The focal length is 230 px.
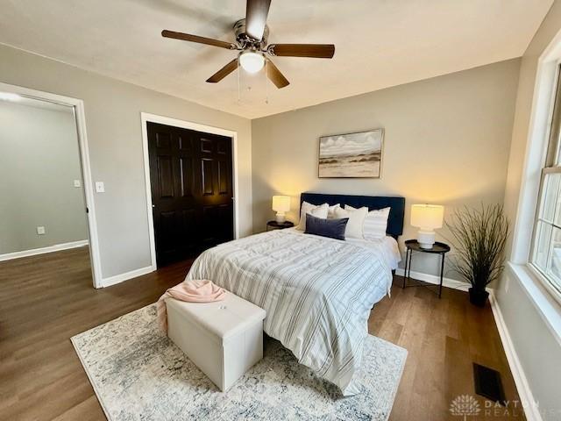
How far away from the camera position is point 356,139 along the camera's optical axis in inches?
127

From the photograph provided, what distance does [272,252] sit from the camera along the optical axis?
86.0 inches

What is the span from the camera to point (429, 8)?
1583 mm

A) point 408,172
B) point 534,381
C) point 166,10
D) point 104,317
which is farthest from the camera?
point 408,172

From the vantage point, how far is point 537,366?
127 centimetres

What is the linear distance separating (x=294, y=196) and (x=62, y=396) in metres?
3.32

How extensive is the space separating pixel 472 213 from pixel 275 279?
2.37 meters

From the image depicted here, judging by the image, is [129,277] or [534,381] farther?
[129,277]

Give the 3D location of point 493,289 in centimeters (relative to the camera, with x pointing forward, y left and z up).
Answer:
(244, -224, -84)

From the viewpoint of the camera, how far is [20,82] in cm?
215

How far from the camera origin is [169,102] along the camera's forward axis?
3.23m

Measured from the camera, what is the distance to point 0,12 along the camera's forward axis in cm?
165

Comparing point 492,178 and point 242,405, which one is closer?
point 242,405

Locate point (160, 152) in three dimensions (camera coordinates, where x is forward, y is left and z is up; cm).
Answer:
(323, 167, 81)

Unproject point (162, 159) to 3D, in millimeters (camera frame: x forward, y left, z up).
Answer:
(3262, 1661, 722)

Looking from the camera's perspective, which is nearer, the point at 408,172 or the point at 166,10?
the point at 166,10

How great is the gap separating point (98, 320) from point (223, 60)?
2.73 m

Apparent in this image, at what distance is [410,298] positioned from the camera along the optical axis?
99.0 inches

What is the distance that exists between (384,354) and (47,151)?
5615mm

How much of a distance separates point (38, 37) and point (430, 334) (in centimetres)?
410

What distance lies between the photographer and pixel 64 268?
329 cm

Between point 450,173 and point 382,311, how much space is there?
174 centimetres

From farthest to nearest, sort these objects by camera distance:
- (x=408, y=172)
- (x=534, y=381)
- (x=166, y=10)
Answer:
(x=408, y=172) > (x=166, y=10) > (x=534, y=381)
